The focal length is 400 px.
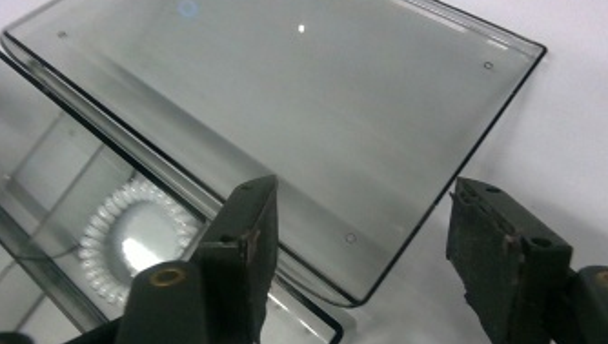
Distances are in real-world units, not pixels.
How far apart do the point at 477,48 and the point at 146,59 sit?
0.155 meters

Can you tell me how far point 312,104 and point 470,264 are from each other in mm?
104

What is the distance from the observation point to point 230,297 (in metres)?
0.074

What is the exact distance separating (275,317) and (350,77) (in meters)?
0.103

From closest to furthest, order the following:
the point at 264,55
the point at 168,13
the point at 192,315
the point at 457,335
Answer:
1. the point at 192,315
2. the point at 457,335
3. the point at 264,55
4. the point at 168,13

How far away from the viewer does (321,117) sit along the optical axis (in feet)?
0.550

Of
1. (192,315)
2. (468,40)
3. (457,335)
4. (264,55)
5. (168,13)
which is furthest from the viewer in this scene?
(168,13)

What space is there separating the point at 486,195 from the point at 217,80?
13.7 centimetres

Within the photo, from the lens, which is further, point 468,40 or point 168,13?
point 168,13

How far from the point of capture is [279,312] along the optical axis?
0.148 metres

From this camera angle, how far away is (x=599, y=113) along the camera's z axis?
13.8 centimetres

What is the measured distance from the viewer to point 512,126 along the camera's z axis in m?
0.146

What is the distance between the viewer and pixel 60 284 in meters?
0.174

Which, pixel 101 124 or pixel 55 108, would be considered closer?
pixel 101 124

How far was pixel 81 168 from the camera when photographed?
0.632ft

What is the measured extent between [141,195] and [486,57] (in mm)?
154

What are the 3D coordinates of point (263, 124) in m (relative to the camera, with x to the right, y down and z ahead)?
(-0.017, -0.020, 0.174)

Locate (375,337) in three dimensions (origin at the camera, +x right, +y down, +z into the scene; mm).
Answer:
(26, 59, 137)

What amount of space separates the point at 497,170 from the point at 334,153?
6.3 centimetres

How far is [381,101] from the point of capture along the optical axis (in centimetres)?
16.3

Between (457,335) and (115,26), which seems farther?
(115,26)

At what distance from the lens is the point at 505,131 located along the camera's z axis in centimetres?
14.6

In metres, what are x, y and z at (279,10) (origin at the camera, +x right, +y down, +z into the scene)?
(-0.011, -0.076, 0.190)
